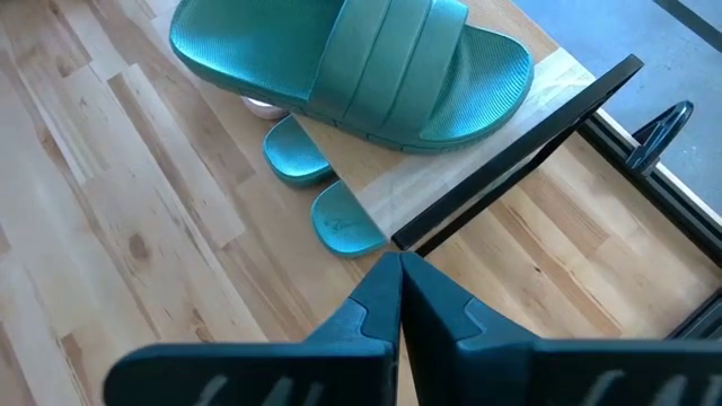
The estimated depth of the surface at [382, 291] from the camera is 7.8 centimeters.
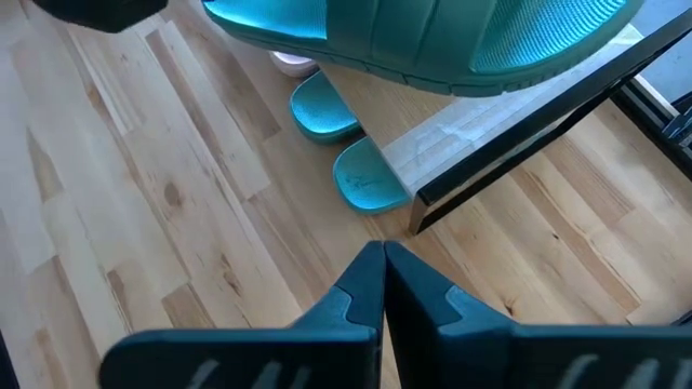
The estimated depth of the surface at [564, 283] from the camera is 35.0 centimeters.
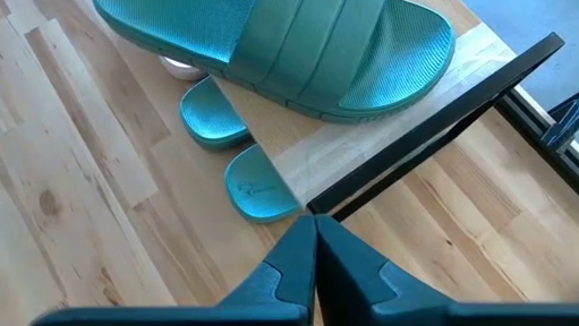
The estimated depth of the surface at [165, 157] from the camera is 41.2 centimeters.
